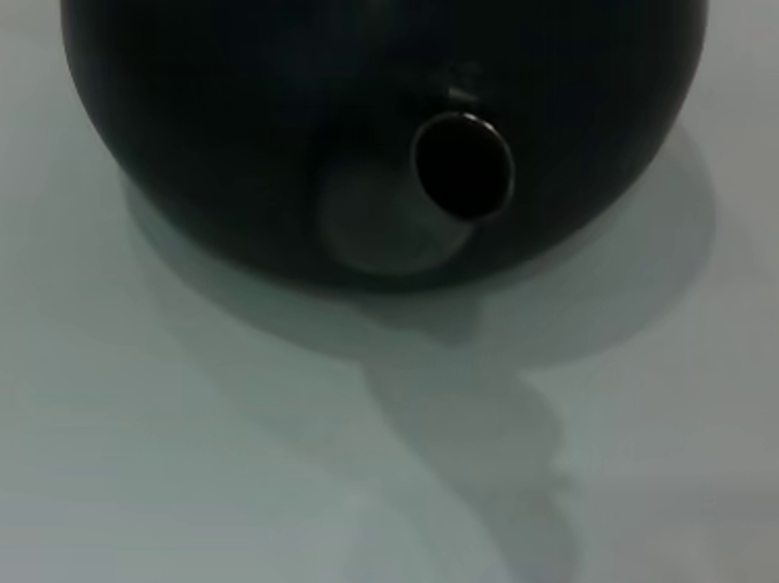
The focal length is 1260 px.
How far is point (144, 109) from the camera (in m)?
0.23
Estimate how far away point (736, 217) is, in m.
0.30
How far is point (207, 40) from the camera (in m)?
0.22
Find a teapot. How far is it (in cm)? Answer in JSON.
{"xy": [373, 73], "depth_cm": 21.0}
